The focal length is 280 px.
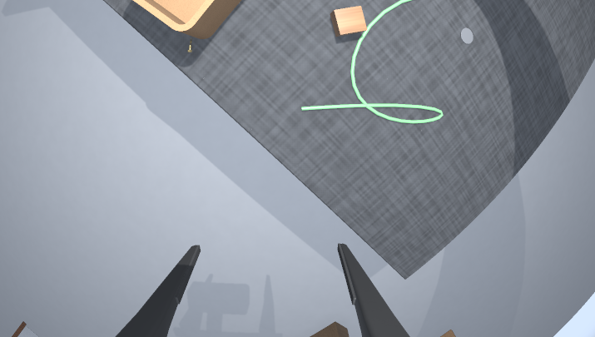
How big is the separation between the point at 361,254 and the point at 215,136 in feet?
2.82

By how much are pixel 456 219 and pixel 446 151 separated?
13.0 cm

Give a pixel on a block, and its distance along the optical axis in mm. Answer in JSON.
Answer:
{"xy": [348, 21], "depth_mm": 293}

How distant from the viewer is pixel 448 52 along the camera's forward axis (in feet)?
1.10

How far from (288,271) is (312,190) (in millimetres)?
1031

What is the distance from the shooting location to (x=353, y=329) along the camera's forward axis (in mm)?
1510

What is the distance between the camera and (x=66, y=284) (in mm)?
1282

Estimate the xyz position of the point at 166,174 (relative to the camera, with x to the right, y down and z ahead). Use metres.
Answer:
(-0.544, 0.025, 1.092)

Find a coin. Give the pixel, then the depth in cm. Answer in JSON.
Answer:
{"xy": [466, 36], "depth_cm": 32.6}

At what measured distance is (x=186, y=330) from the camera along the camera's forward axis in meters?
1.44

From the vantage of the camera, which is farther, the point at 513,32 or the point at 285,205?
the point at 285,205

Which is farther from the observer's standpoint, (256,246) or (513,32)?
(256,246)

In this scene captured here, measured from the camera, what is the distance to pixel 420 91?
1.154ft

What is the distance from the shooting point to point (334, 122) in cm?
35.8

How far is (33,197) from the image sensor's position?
1.07 meters

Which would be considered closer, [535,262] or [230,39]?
[230,39]

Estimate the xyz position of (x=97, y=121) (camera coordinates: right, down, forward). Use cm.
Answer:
(-84.1, -20.3, 98.4)

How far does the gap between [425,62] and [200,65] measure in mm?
293

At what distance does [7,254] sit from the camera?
1.19 metres
